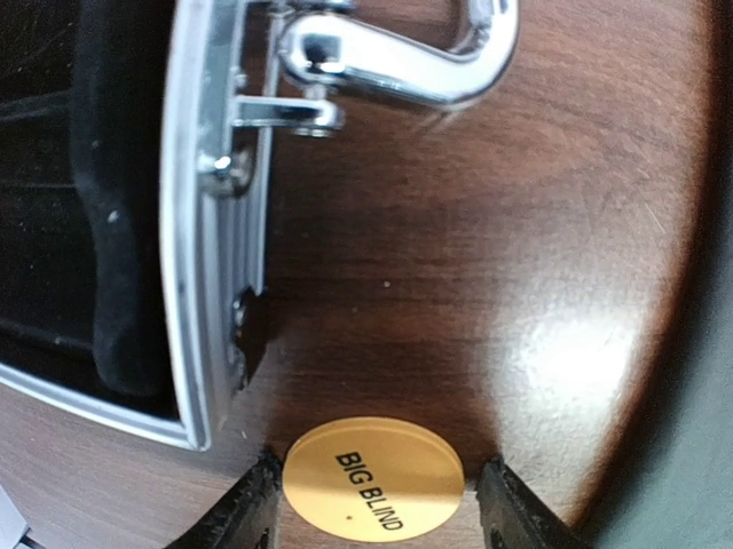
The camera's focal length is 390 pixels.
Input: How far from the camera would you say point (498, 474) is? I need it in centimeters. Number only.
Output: 8.2
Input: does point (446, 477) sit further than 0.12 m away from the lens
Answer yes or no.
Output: No
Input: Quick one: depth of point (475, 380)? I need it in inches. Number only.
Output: 3.2
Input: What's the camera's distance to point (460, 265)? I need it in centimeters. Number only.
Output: 7.2
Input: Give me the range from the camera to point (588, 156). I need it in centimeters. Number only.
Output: 6.3
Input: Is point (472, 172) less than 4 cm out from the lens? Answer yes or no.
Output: No
